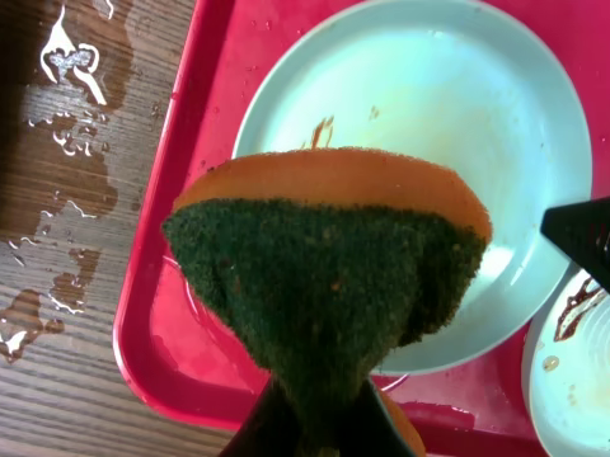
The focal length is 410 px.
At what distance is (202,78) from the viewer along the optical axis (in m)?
0.192

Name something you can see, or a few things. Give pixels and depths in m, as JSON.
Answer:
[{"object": "sponge", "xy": [322, 265], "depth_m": 0.072}, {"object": "smeared plate", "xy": [461, 114], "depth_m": 0.212}]

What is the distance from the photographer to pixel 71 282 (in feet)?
0.665

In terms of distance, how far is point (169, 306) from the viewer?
0.696ft

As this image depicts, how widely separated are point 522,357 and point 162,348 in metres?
0.210

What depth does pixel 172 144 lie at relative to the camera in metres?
0.191

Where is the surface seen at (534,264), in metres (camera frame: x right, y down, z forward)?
(0.131, 0.021, 0.229)

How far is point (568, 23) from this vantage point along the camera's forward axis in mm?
216

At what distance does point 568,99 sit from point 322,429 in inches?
8.49

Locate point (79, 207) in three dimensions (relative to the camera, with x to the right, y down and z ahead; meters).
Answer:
(-0.106, -0.010, 0.197)

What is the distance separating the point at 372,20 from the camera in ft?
0.625

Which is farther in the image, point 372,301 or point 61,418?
point 61,418

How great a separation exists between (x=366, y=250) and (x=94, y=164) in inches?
6.59

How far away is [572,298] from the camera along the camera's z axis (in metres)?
0.246

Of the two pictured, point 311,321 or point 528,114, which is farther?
point 528,114

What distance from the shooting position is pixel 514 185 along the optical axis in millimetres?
222

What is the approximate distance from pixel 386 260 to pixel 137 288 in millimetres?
160

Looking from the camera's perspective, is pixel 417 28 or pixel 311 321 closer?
pixel 311 321
